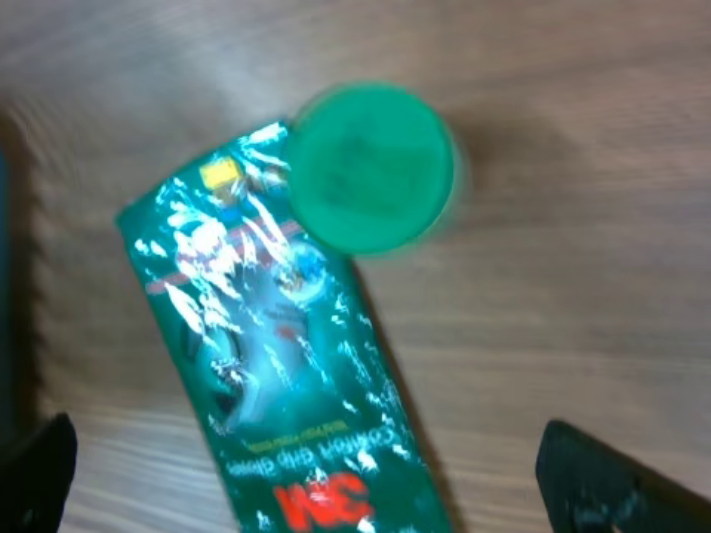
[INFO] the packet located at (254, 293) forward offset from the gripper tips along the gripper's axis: 7.0 in
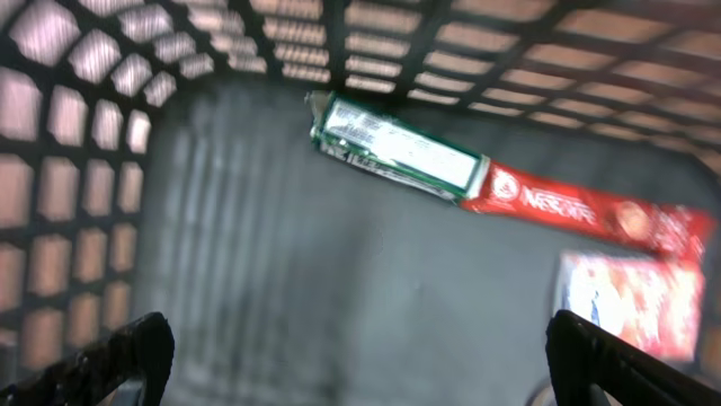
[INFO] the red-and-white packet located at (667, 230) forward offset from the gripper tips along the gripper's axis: 5.2 in
